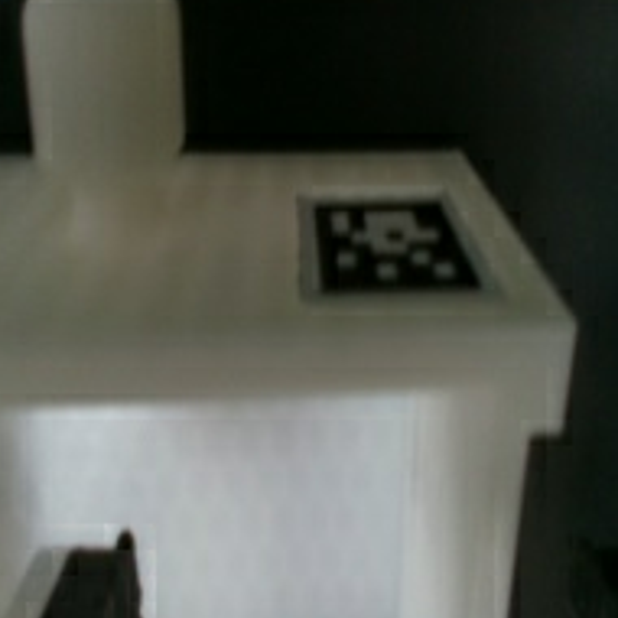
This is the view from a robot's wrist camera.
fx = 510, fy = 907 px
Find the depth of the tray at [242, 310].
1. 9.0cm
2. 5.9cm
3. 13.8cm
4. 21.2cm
2. 5.9cm
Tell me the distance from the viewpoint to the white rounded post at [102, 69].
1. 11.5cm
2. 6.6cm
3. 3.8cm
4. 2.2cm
2. 6.6cm
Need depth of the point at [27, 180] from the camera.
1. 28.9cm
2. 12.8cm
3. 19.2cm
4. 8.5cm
4. 8.5cm
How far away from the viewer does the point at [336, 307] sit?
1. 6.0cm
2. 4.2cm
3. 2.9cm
1. 6.0cm
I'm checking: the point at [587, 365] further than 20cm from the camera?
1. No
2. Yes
1. No
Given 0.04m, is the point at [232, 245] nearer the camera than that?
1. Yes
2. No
2. No
